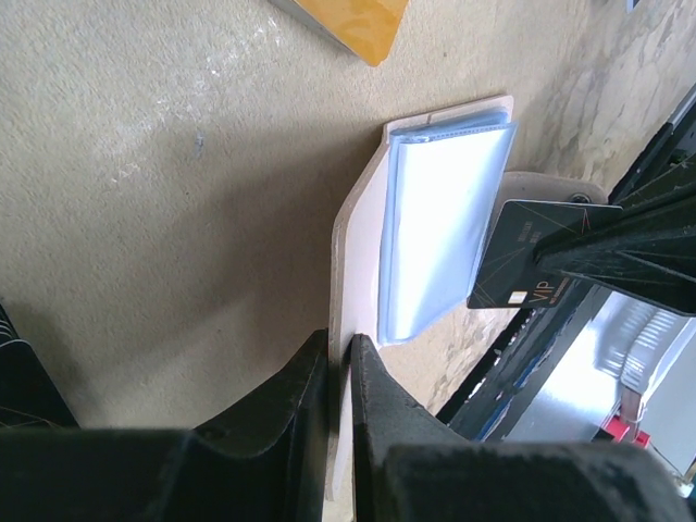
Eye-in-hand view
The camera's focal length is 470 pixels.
Query: How far is the black card seen at <529, 255> from me, looking through this camera?
Options: 5.3 inches | 9.2 inches
Result: 9.2 inches
Query: Find the distance between the spot at pixel <420, 482> and the camera.
Options: 1.2 inches | 7.5 inches | 4.1 inches | 2.2 inches
Result: 1.2 inches
Query: For this image, determine the depth of the spot at pixel <635, 496>.
Options: 2.5 inches | 1.7 inches | 1.2 inches
Result: 1.2 inches
Query: Give me the direct distance from the black card seen at <529, 255> to the spot at pixel <635, 496>.
Options: 18.1 inches | 38.1 inches | 80.3 inches | 8.6 inches
Result: 8.6 inches
Query: Could you check if the spot at pixel <187, 276> is closer to the camera than 8 inches?
Options: No | Yes
Result: Yes
Query: Is the spot at pixel <492, 395> nearer than 6 inches to the camera or not?
Options: No | Yes
Result: No
